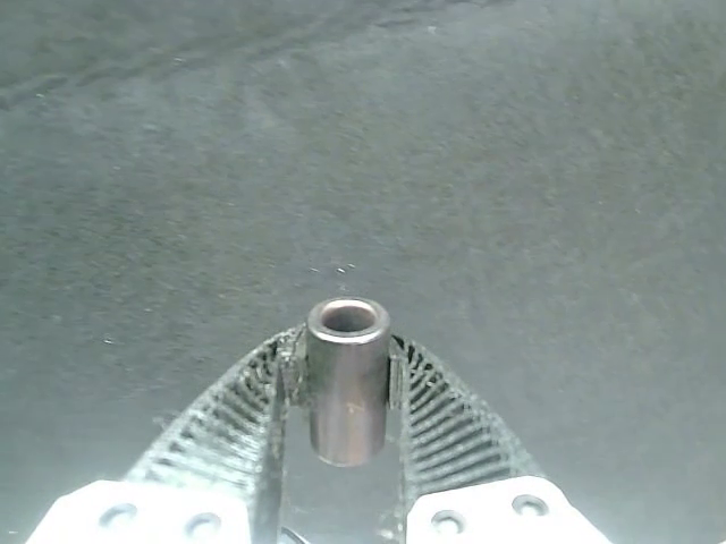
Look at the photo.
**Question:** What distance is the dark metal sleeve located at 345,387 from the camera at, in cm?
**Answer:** 12 centimetres

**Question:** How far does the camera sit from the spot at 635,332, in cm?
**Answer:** 27 centimetres

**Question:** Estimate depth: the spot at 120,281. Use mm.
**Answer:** 232 millimetres

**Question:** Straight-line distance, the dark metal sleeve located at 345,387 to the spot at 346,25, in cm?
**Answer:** 19 centimetres

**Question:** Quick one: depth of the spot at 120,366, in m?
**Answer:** 0.23 metres

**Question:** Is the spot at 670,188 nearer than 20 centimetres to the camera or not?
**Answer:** No

